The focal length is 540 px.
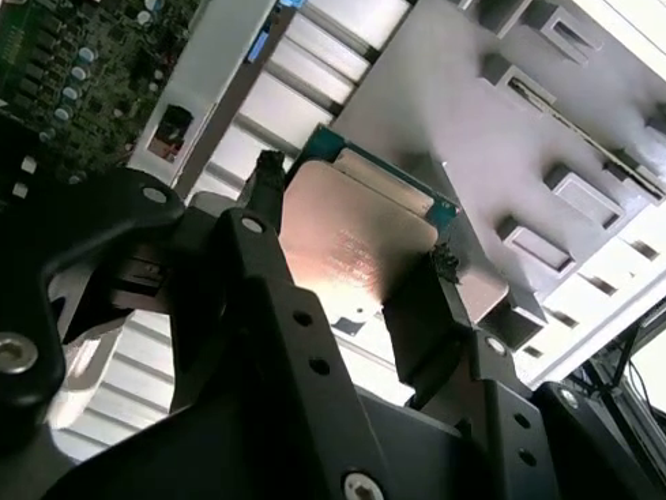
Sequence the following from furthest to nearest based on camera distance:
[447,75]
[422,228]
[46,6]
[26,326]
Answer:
[447,75], [46,6], [422,228], [26,326]

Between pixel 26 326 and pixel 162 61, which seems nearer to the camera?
pixel 26 326

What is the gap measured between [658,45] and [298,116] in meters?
0.22

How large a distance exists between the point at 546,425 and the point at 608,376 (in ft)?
4.16

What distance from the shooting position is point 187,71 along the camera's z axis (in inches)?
6.71

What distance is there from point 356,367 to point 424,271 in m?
0.34

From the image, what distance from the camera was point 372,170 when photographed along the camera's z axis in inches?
5.38

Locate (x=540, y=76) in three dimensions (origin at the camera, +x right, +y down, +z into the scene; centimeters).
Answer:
(12.6, -10.5, 33.9)

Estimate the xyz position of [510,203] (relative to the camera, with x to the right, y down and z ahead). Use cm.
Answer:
(12.3, -3.2, 38.3)

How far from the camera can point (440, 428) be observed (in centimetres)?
8.9

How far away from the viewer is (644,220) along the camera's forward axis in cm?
40.1

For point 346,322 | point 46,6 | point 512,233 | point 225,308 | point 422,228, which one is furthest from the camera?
point 512,233

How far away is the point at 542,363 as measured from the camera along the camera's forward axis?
0.47 m

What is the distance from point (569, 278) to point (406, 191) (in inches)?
13.17

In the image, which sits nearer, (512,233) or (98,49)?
(98,49)

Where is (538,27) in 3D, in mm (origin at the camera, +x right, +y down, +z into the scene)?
(113, -122, 306)

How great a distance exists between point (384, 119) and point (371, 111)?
1.0 centimetres

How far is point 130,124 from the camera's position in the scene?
329 mm

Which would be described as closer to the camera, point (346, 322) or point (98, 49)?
point (346, 322)

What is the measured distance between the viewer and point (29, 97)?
316mm

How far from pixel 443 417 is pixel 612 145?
32.0 cm

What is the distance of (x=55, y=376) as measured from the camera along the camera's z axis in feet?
0.20

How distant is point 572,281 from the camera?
0.43 m
